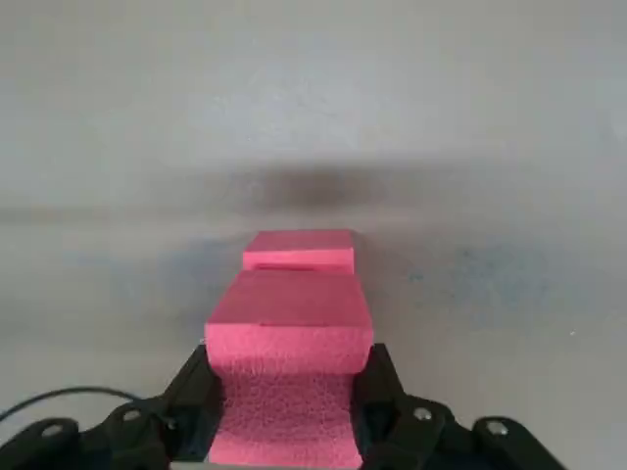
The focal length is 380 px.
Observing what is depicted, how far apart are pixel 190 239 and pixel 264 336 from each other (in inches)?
6.57

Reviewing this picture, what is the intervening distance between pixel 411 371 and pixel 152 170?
0.777 ft

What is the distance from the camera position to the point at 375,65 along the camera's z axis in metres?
0.241

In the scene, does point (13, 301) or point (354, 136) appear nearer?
point (354, 136)

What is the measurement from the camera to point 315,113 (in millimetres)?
247

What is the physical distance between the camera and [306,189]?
0.258m

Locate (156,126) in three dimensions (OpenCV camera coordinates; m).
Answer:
(-0.106, -0.074, 0.249)

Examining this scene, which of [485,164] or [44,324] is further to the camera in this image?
[44,324]

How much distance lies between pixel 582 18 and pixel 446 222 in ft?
0.493

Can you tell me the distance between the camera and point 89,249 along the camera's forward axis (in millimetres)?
266

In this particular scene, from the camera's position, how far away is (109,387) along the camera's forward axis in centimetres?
28.9

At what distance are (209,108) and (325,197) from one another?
0.096 metres

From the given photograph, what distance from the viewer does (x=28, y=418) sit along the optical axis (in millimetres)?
295

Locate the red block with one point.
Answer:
(293, 312)

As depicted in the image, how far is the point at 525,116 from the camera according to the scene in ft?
0.811

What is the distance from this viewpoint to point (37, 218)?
0.860ft

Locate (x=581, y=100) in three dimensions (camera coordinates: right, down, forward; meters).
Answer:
(0.173, -0.091, 0.245)

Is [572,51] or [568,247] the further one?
[568,247]
